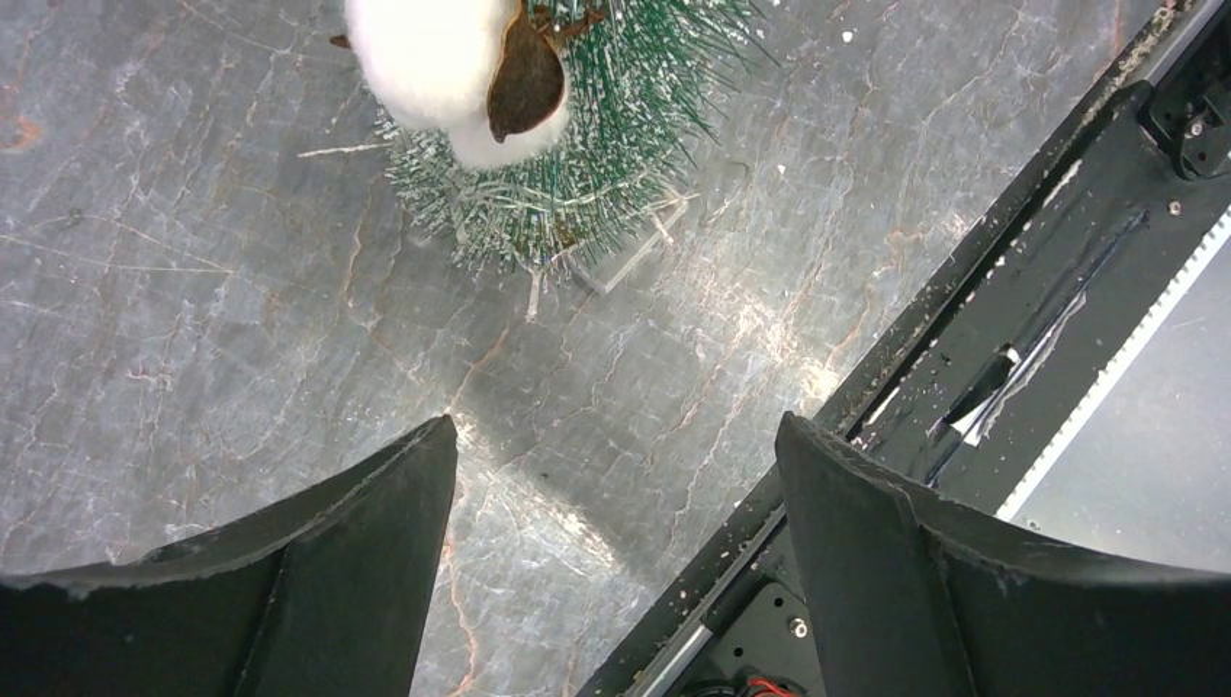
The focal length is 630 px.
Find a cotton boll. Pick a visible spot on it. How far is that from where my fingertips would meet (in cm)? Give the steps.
Where the fingertips would meet: pixel (617, 429), depth: about 14.9 cm
Cotton boll: pixel (424, 51), depth: about 10.7 cm
Forward = object depth - fingertip depth = 10.7 - 14.9 = -4.2 cm
Right of the fingertips: about -3.2 cm
Down from the fingertips: about -7.0 cm
Total distance = sqrt(forward^2 + right^2 + down^2) = sqrt((-4.2)^2 + (-3.2)^2 + (-7.0)^2) = 8.8 cm
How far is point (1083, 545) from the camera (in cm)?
44.1
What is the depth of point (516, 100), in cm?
11.8
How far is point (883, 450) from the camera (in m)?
0.415
